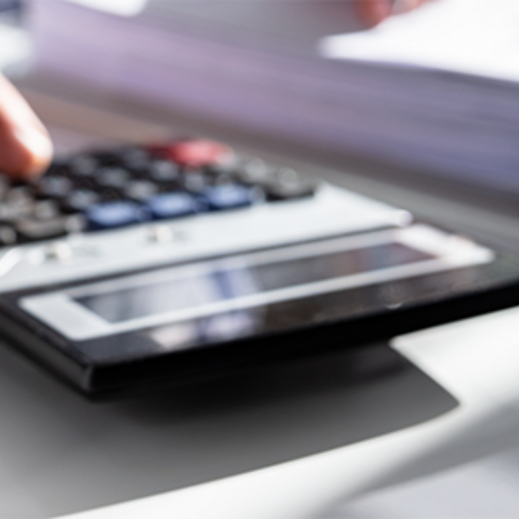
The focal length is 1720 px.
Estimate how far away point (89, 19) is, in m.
0.63
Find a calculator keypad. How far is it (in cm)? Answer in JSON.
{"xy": [70, 197], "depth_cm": 43.8}
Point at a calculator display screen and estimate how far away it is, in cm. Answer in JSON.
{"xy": [240, 280], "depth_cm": 37.7}
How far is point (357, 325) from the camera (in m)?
0.35
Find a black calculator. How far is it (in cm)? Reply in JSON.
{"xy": [182, 265], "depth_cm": 39.0}
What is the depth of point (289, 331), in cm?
34.0
